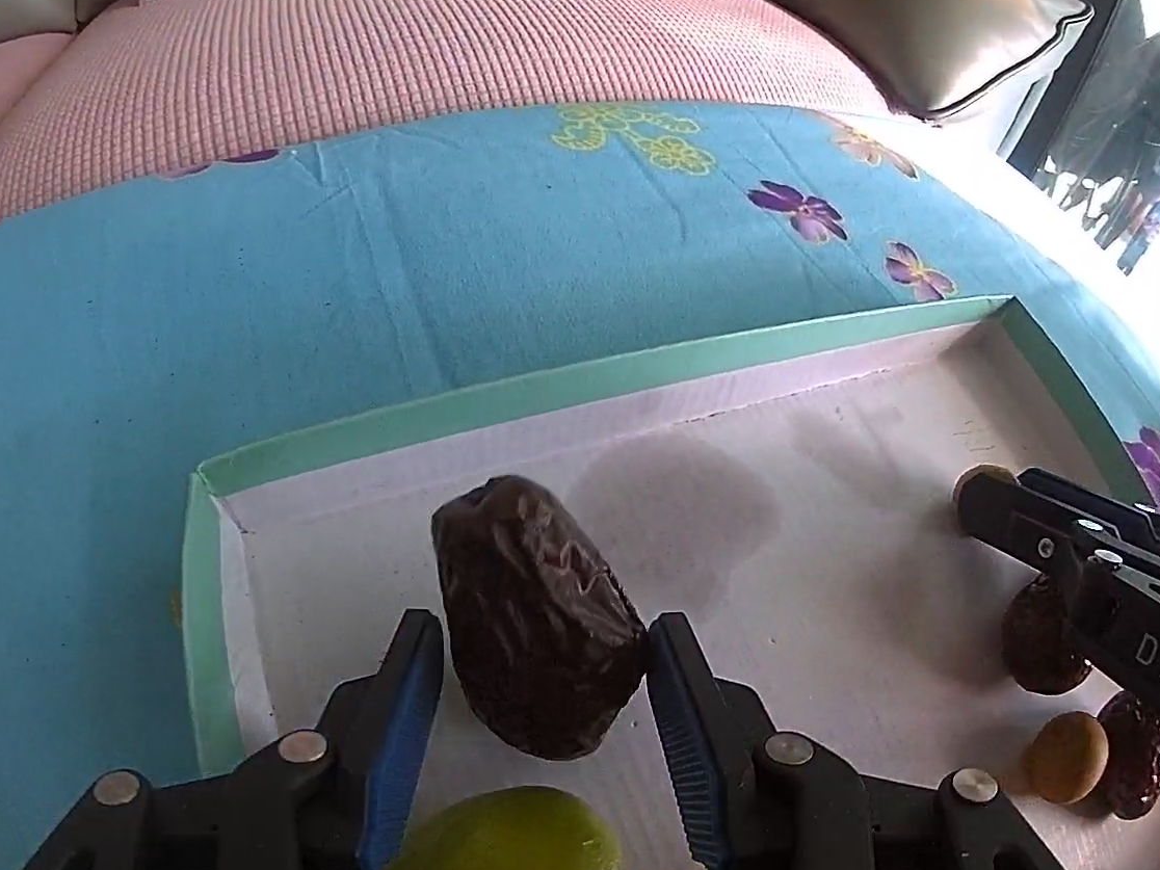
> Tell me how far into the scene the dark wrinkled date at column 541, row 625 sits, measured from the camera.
Depth: 4.0 inches.
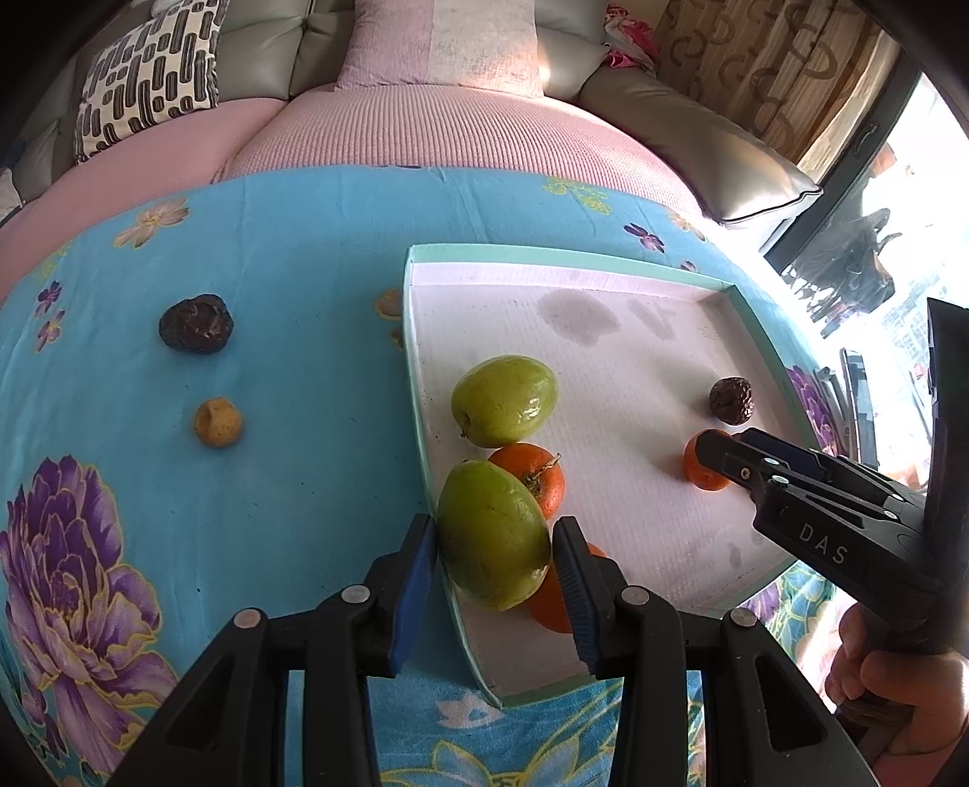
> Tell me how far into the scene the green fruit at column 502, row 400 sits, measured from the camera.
Depth: 5.9 inches.
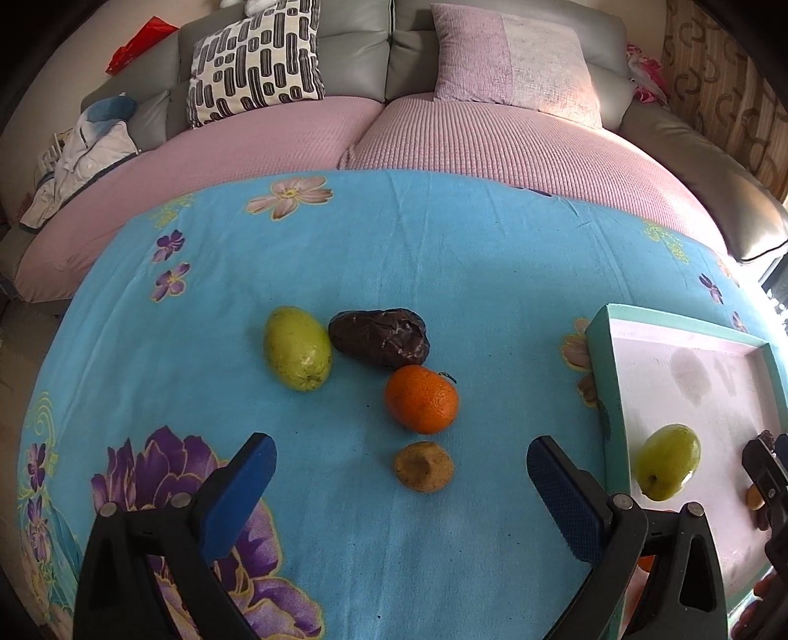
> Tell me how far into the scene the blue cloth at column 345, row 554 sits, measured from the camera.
Depth: 4.5 inches.
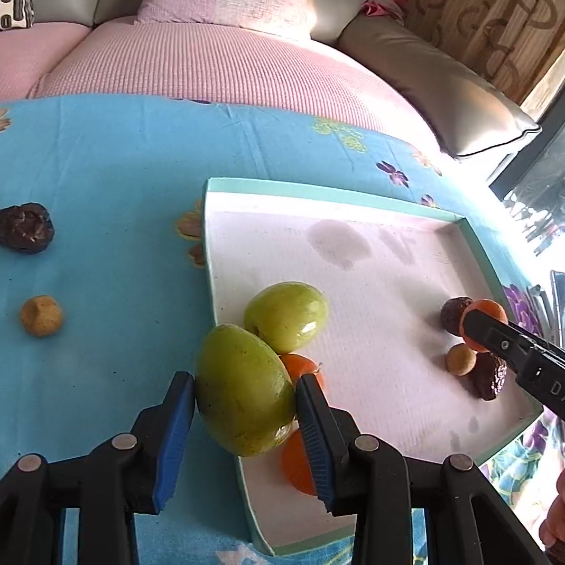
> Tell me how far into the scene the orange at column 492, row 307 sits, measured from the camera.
Depth: 6.4 inches.
